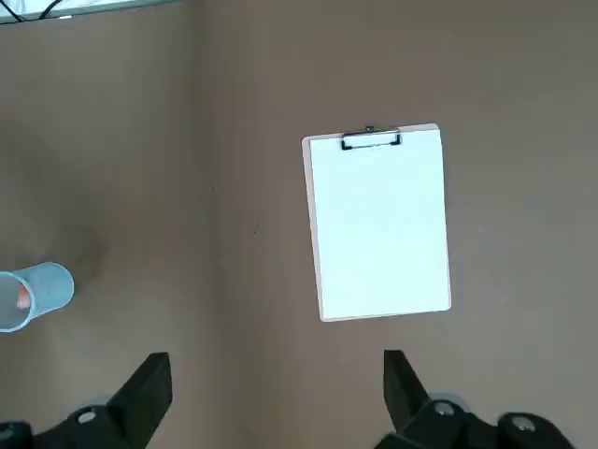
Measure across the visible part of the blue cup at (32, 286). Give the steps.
Physical span ≈ 7.6 cm
Edge pixels: (29, 267), (38, 315)
Span in the image = √((38 − 29)² + (315 − 267)²) = 49 px
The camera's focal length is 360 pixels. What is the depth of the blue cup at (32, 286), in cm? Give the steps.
Distance from the camera = focal length × physical span / span in the image = 360 × 7.6 / 49 = 55.8 cm
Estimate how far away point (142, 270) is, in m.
0.614
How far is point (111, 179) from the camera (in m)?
0.603
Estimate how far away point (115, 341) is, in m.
0.625
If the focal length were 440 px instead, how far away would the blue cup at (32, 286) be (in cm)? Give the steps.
Distance from the camera = focal length × physical span / span in the image = 440 × 7.6 / 49 = 68.2 cm
